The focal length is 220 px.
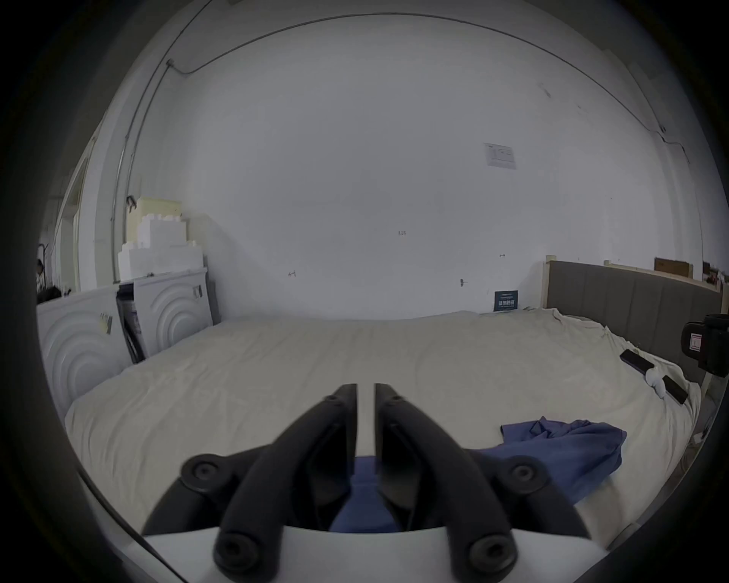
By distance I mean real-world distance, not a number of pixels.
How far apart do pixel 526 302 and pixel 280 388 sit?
1.406 metres

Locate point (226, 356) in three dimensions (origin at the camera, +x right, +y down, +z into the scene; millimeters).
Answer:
(-520, 241, 676)

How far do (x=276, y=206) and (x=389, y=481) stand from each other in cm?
135.2

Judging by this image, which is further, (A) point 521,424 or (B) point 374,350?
(B) point 374,350

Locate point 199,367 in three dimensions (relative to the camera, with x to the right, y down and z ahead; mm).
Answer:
(-577, 261, 575)

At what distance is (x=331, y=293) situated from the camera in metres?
1.215

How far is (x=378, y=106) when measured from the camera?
99.4 cm

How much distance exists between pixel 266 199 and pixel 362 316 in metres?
0.919

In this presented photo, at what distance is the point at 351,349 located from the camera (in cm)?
76.8

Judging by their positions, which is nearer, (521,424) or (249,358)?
(521,424)

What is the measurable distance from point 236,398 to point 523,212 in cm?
161.7

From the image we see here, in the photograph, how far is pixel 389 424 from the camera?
0.240 ft

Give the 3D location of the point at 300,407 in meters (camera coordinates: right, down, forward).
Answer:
(-0.150, 0.268, 0.443)

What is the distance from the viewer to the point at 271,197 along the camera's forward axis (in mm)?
1148

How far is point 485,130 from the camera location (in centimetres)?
96.0

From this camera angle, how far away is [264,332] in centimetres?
95.2

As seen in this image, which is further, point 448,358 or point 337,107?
point 337,107

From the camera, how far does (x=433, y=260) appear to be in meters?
1.137

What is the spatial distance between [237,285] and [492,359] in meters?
1.442

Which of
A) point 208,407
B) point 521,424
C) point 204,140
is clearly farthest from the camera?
point 204,140

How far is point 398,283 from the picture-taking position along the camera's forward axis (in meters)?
1.174

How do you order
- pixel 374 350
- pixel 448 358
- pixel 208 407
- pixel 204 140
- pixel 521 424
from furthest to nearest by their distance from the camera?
pixel 204 140 → pixel 374 350 → pixel 448 358 → pixel 208 407 → pixel 521 424

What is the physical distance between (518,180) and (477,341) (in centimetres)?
105.5
